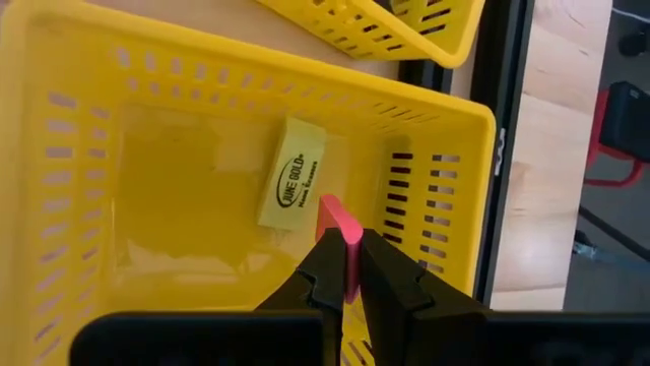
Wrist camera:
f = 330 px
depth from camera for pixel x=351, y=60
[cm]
16.6
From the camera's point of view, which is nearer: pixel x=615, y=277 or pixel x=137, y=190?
pixel x=137, y=190
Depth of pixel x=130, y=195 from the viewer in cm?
13.1
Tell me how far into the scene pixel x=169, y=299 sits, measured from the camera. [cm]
14.1
